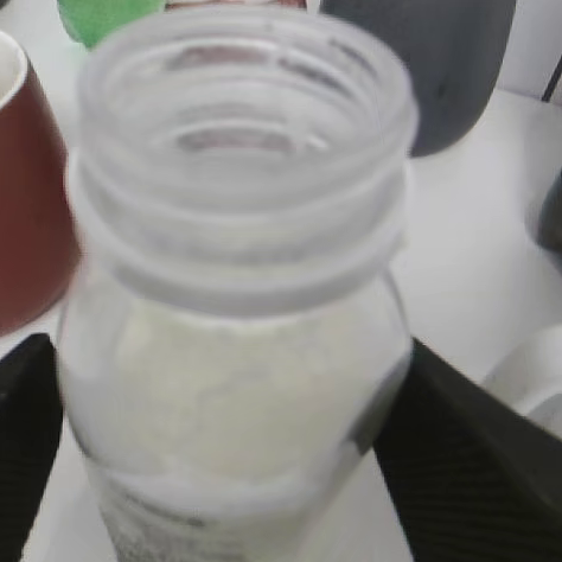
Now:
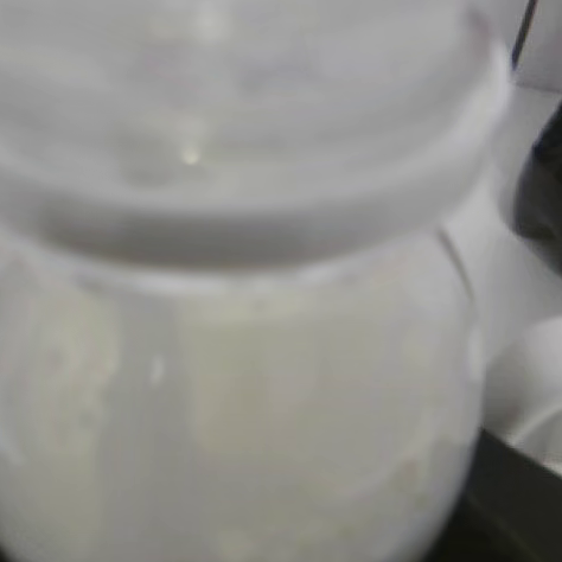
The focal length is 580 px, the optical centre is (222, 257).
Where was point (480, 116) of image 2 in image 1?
[517, 134]
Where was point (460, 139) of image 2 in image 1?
[496, 154]
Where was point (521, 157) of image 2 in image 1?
[551, 176]
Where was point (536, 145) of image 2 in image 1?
out of view
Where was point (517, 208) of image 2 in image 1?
[542, 224]
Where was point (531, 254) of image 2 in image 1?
[551, 266]
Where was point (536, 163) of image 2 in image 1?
out of view
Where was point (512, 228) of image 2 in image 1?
[536, 241]
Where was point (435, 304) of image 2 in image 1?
[461, 303]
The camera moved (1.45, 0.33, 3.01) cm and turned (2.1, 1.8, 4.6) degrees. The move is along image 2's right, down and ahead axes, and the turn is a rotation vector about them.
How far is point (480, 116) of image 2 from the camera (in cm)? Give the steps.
In image 1: (517, 134)
Lens distortion: small
Without the rotation = (517, 134) rotated by (-2.1, -1.8, -4.6) degrees = (483, 136)
Disparity in y = 136 - 116 = 20 px
Pixels from centre = 136 - 257 = -121 px
Depth = (focal length * move down - pixels from centre * move ahead) / disparity = (580 * 0.33 - (-121) * 3.01) / 20 = (191.4 - (-364.21)) / 20 = 555.61 / 20 = 27.8 cm
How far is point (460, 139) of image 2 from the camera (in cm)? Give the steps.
In image 1: (496, 154)
Lens distortion: small
Without the rotation = (496, 154) rotated by (-2.1, -1.8, -4.6) degrees = (464, 157)
Disparity in y = 157 - 139 = 18 px
Pixels from centre = 157 - 257 = -100 px
Depth = (focal length * move down - pixels from centre * move ahead) / disparity = (580 * 0.33 - (-100) * 3.01) / 18 = (191.4 - (-301)) / 18 = 492.4 / 18 = 27.4 cm
